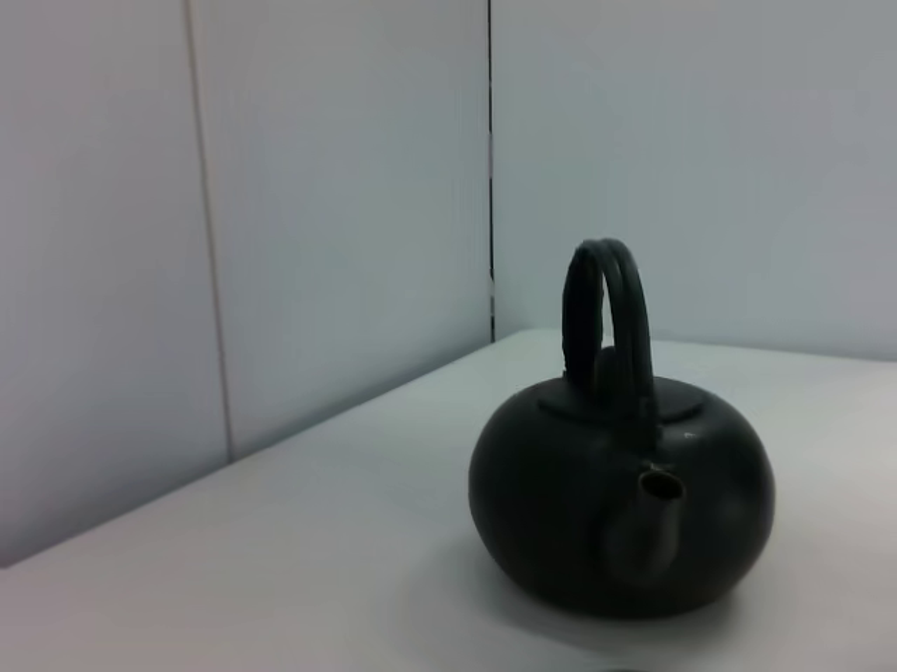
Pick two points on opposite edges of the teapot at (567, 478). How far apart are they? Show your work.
True size: about 11.5 cm
Opposite edges: (481, 538), (697, 388)
Size in pixels = sqrt((697 - 481)^2 + (538 - 388)^2) = 263 px
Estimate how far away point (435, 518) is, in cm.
46.7
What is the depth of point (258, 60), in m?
0.571
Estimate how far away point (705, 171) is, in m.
0.786
